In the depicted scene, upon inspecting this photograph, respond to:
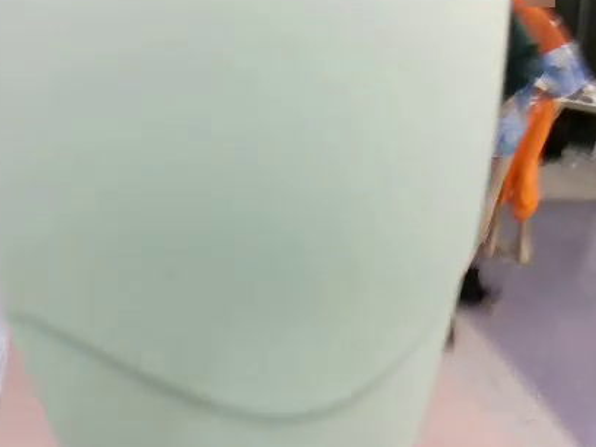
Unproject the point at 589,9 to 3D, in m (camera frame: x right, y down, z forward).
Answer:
(3.194, -2.361, 4.839)

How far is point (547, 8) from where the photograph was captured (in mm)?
2295

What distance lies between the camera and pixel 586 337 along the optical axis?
2231 millimetres

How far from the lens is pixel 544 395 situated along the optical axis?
184.6 centimetres

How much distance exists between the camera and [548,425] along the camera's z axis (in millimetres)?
1694

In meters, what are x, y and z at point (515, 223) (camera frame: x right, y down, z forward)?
(1.416, -0.021, 3.259)

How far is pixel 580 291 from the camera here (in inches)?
102.15

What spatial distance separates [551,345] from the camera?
2137 millimetres

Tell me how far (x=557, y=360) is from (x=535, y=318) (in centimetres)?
30.8

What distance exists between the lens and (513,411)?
5.753ft

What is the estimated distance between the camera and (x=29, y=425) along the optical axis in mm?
511

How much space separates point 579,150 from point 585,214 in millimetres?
2122

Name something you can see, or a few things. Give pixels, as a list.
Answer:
- cup (222,245)
